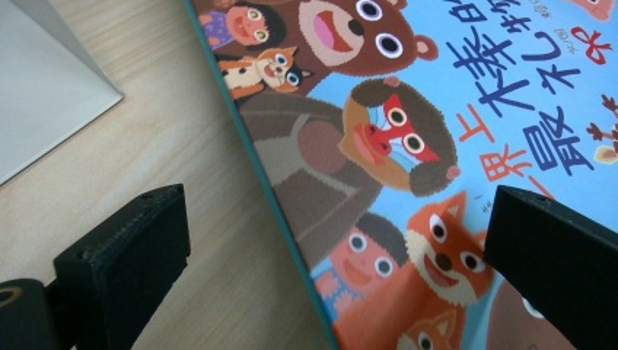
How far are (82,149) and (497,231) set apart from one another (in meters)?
0.144

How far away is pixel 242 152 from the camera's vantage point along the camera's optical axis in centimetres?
13.1

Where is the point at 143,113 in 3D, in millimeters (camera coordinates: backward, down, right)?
(-128, -25, -67)

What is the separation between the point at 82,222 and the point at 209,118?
0.060m

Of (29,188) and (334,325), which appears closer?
(334,325)

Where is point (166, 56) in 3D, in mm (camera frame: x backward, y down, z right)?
(-140, -53, -63)

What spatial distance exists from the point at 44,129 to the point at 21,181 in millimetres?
21

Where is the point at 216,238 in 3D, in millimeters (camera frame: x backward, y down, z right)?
(-117, 24, -34)

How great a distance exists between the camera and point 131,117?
4.99 inches

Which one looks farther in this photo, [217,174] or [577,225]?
[217,174]

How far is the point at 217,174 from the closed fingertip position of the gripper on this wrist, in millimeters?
49

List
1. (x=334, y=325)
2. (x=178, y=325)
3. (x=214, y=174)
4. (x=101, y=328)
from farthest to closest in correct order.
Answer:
(x=214, y=174) → (x=178, y=325) → (x=334, y=325) → (x=101, y=328)

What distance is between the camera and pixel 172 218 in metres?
0.077

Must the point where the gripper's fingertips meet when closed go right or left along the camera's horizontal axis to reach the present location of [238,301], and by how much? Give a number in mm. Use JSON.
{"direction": "left", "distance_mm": 35}

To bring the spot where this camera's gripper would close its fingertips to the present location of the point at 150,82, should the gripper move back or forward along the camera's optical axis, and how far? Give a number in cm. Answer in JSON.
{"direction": "forward", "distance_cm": 2.2}

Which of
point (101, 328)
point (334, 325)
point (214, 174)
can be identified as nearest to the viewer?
point (101, 328)

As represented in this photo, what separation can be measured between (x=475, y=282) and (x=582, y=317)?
0.028 meters

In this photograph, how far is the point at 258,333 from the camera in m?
0.108

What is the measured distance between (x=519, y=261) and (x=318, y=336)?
0.069 metres

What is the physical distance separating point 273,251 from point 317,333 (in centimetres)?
3.3

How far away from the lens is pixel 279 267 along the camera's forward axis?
0.118 meters

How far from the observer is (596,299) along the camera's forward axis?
0.064 metres

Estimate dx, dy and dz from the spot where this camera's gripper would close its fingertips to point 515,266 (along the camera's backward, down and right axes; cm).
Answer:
(3.0, 1.8, 4.4)

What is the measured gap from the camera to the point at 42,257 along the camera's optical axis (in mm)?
103

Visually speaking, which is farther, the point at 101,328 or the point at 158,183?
the point at 158,183

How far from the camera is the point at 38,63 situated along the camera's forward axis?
0.412ft

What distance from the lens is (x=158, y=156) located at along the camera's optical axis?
123mm
